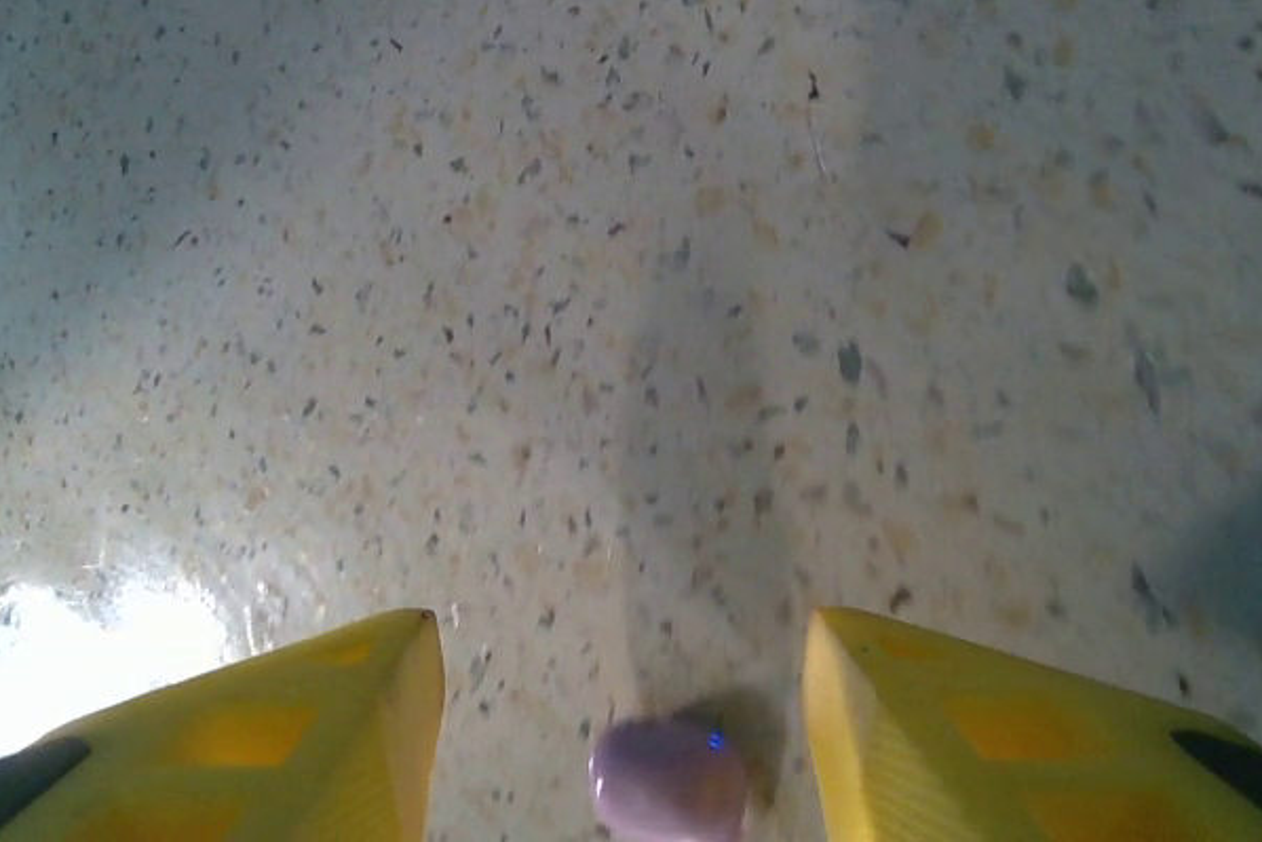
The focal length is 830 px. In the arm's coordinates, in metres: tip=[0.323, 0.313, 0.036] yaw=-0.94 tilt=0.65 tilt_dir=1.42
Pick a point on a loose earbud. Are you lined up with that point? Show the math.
Loose earbud: pixel (670, 779)
Going straight down, the gripper lands at: (700, 592)
Gap right in the image ≈ -0.002 m
Gap up in the image ≈ -0.025 m
Image right, in the arm's axes = (cos(yaw), sin(yaw)) = (cos(-0.94), sin(-0.94)) = (0.590, -0.808)
Image up, in the arm's axes = (-sin(yaw), cos(yaw)) = (0.808, 0.590)
Move = gap right × image right + gap up × image up = -0.002 × (0.590, -0.808) + (-0.025) × (0.808, 0.590) = (-0.021, -0.013) m
Target = tip + move = (0.323, 0.313) + (-0.021, -0.013) = (0.302, 0.300) m
Length of the move = √((-0.021)² + (-0.013)²) = 0.025 m
Lined up (within 0.02 m)? 0.025 ≥ 0.02, so no
